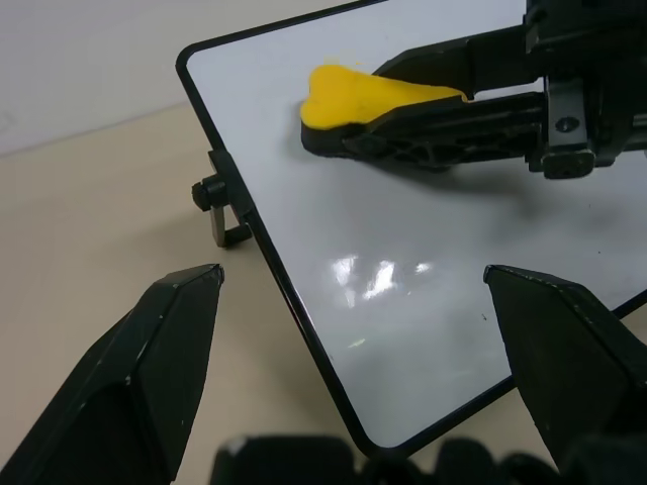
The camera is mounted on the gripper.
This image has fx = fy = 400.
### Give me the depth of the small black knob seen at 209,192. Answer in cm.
Approximately 16.0cm.

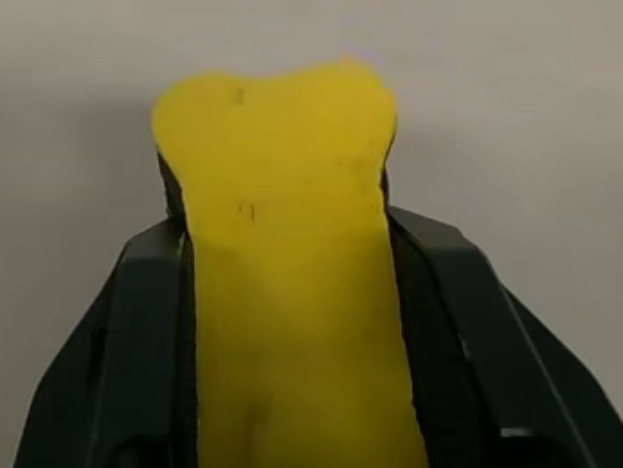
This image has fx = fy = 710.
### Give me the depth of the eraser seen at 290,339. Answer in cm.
Approximately 8.2cm.

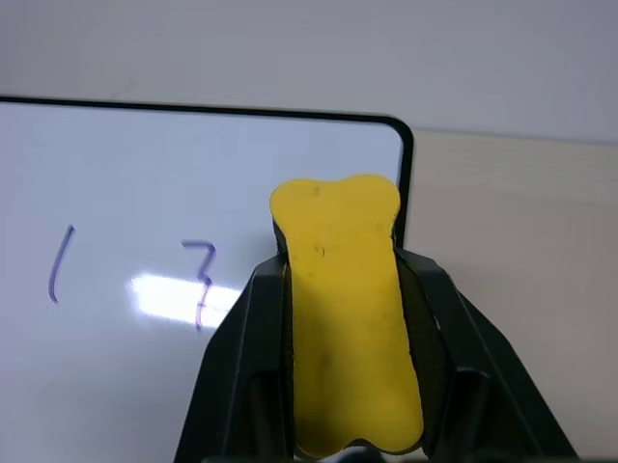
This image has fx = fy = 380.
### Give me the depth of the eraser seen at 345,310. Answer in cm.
Approximately 8.8cm.

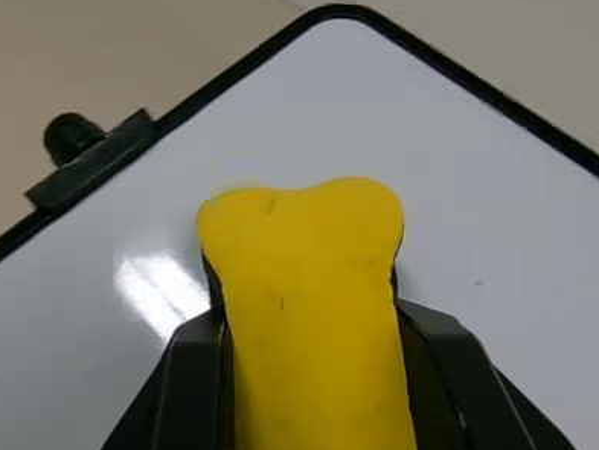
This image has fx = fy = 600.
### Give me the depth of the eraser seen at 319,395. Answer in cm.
Approximately 8.4cm.

